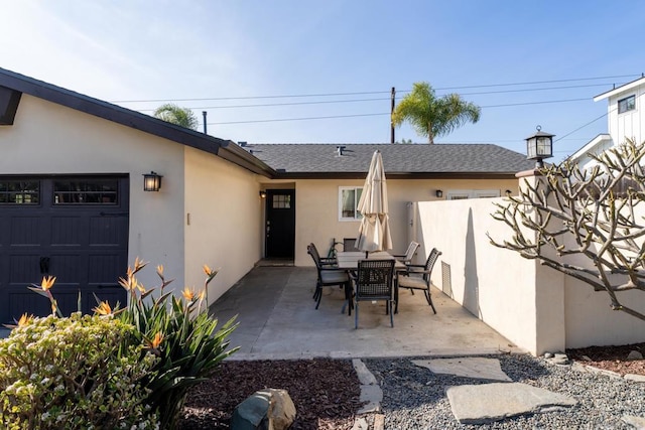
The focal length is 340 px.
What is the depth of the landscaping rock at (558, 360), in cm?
407.8
